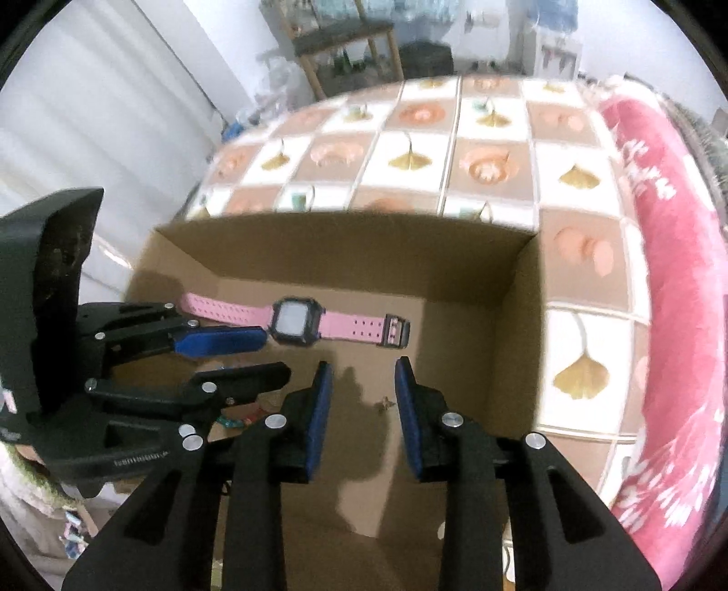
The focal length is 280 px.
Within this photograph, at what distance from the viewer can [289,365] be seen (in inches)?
9.86

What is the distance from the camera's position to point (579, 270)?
0.198 metres

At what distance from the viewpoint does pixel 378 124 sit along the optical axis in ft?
1.104

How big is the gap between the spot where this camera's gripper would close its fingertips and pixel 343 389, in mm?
110

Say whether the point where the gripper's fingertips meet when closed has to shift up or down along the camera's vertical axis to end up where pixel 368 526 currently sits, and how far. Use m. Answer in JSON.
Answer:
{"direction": "down", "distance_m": 0.156}

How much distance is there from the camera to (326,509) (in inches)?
7.75

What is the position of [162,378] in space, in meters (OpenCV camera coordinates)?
(-0.204, 0.080, 0.232)

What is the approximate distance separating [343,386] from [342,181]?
227 mm

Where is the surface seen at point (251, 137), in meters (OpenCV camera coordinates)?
(-0.195, -0.295, 0.418)

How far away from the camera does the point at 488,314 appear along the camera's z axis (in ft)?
0.703

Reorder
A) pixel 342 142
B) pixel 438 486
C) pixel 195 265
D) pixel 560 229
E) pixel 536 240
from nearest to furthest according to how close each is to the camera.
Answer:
pixel 536 240 < pixel 438 486 < pixel 560 229 < pixel 195 265 < pixel 342 142

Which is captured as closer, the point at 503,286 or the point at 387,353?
the point at 503,286

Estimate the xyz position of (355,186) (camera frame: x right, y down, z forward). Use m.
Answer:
(-0.005, -0.131, 0.301)

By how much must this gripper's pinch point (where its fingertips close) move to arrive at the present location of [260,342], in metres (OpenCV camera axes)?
(-0.067, -0.009, 0.048)

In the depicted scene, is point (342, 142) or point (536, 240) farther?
point (342, 142)

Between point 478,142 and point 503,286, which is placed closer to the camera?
point 503,286

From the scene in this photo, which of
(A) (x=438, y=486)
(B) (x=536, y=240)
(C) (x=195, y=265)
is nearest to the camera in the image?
(B) (x=536, y=240)

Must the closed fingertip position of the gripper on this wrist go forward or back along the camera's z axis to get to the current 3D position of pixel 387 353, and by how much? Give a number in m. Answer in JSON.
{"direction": "forward", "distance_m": 0.102}

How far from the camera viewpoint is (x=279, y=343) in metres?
0.258

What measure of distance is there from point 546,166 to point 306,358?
331 millimetres

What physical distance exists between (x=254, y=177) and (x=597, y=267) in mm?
442

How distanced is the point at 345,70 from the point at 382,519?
1980 mm

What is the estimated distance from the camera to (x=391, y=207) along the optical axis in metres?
0.279

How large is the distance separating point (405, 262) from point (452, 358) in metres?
0.086

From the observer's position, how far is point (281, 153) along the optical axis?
1.212ft

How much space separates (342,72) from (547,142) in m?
1.682

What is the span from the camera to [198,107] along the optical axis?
1.133 metres
